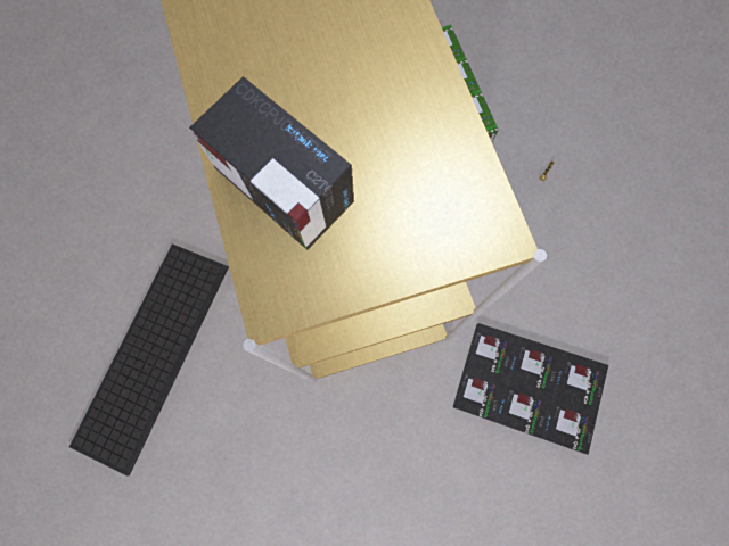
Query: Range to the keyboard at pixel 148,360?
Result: Roughly 976 millimeters.
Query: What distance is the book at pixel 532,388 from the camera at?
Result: Roughly 963 millimeters.
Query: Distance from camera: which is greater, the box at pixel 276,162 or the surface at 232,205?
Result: The surface at 232,205.
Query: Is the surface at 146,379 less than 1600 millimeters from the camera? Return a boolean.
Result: True
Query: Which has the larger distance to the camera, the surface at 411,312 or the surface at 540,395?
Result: The surface at 540,395.
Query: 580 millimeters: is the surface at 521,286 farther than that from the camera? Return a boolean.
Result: True
